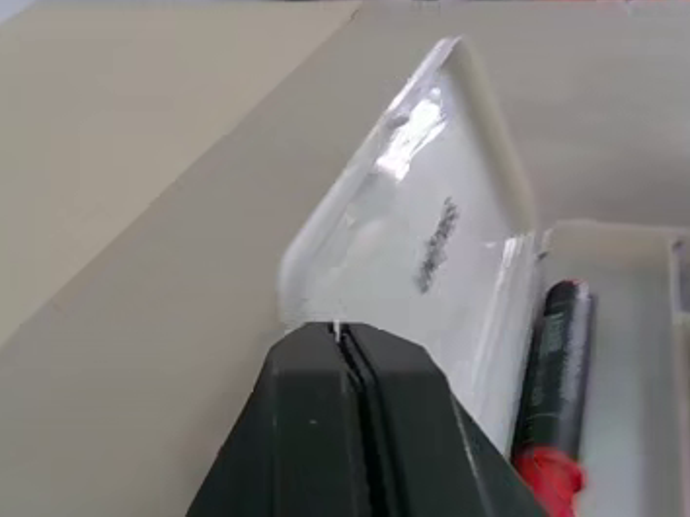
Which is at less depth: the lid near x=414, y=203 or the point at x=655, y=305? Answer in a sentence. Of the lid near x=414, y=203 and the point at x=655, y=305, the shallower in depth is the lid near x=414, y=203.
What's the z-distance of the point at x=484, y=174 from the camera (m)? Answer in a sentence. Judging by eye, the point at x=484, y=174 is 0.285 meters from the camera.
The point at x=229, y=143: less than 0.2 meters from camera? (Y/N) N.
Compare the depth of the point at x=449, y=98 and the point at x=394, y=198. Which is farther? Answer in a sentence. From the camera's viewpoint, the farther of the point at x=449, y=98 and the point at x=394, y=198 is the point at x=449, y=98.
